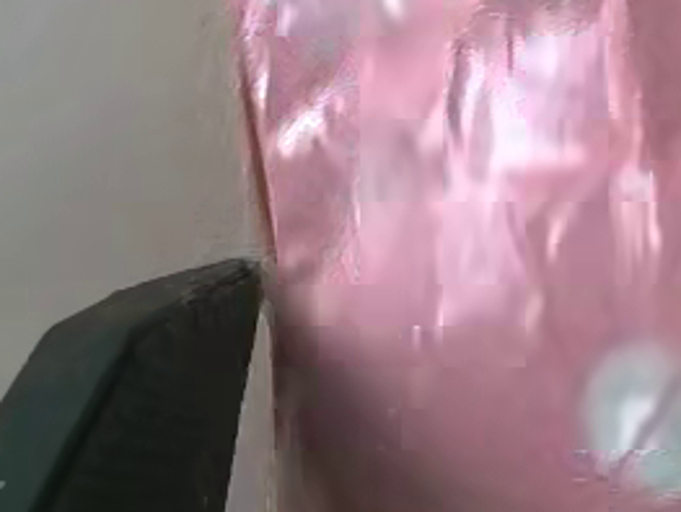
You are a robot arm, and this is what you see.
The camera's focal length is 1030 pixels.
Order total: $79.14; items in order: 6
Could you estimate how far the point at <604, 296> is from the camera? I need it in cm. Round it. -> 7
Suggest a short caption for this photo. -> Dark gripper tip beside shiny pink wrapping
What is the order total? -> $79.14
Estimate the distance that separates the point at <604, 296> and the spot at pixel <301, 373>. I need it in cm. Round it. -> 3
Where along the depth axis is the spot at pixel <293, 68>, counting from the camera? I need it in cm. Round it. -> 10
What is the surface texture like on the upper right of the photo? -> It looks glossy and crinkled, with bright highlights along the creases.
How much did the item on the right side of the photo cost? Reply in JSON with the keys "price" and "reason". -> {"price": null, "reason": "The photo doesn't show what it cost."}
